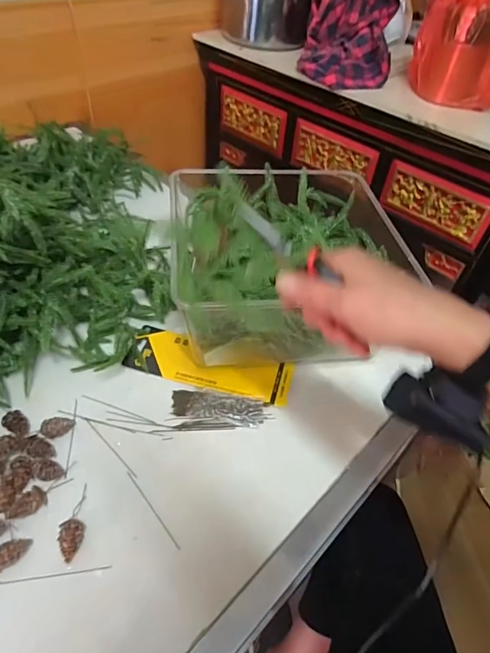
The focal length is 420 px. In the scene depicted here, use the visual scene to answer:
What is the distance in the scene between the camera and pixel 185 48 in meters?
1.16

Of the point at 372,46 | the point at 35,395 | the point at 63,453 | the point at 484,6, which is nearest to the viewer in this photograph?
the point at 63,453

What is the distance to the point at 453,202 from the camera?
931 millimetres

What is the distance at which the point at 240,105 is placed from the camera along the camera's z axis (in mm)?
1204

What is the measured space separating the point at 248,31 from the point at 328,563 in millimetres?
1227

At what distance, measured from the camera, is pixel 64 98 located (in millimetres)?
1024

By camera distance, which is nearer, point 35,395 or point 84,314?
point 35,395

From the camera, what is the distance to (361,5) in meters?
0.98

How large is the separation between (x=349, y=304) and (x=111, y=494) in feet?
1.09

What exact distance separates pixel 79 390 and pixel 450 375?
433 mm

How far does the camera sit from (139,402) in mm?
525

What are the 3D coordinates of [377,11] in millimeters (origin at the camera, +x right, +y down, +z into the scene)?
(319, -758, 1008)

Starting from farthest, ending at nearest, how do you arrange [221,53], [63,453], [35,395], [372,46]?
[221,53] > [372,46] > [35,395] > [63,453]

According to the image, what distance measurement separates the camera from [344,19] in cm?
98.9

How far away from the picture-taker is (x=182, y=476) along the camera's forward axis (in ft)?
1.51

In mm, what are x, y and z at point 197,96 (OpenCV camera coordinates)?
(-144, -699, 1272)

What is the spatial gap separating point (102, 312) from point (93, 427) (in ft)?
0.56

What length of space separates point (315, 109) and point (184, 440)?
2.995 feet

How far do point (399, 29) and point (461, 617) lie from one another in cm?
132.3

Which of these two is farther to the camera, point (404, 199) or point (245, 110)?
point (245, 110)

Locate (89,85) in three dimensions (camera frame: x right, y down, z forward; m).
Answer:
(-0.391, -0.603, 1.048)

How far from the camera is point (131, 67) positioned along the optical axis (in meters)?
1.10

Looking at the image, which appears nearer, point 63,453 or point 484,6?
point 63,453
